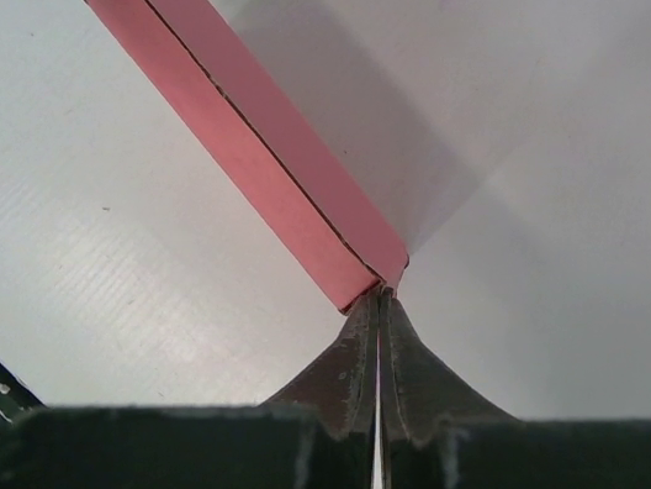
How far is point 466,15 from where the picture was taken (meters)? Digits only.
Answer: 0.233
Tell me the distance from the viewpoint to point 326,485. (in meters) Digits only.
Answer: 0.041
How far is point 326,485 away from point 512,390 (meters)? Digits only.
Answer: 0.213
Out of point 135,478 and point 527,79, which is closer in?
Answer: point 135,478
What depth does the camera see point 512,390 at (meters)? Digits only.
Answer: 0.231
Estimate depth: point 48,359. (in meters) Digits only.
Answer: 0.251
Guess how far point 59,231 is from the lens. (in meters) Digits only.
Answer: 0.251
